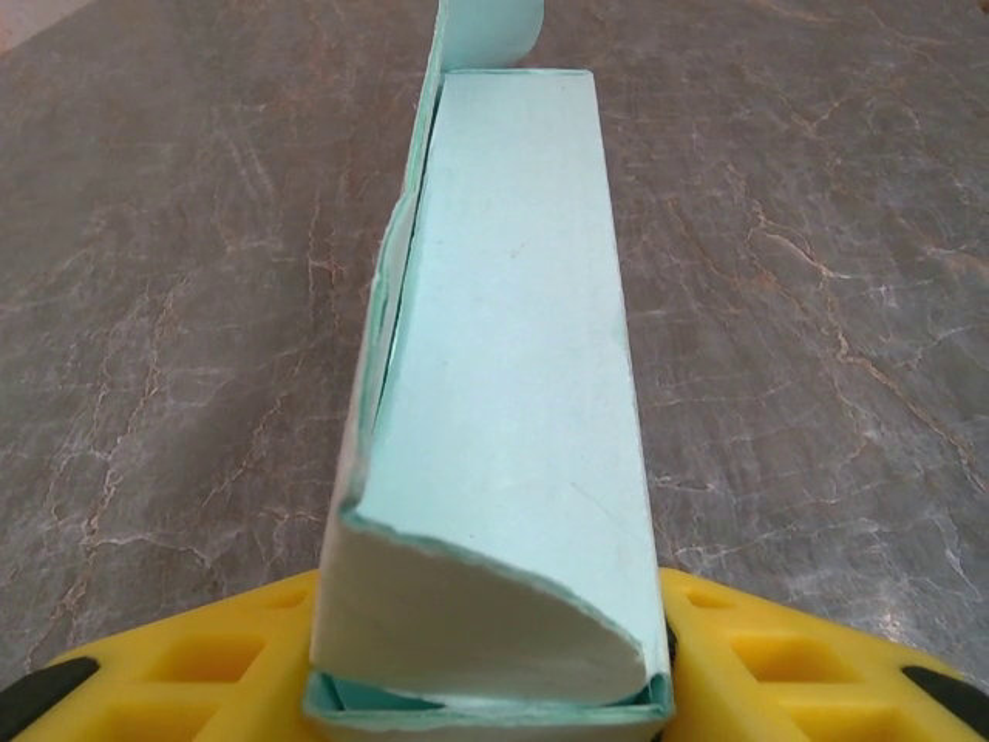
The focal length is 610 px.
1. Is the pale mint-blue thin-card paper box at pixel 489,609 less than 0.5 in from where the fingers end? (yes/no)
no
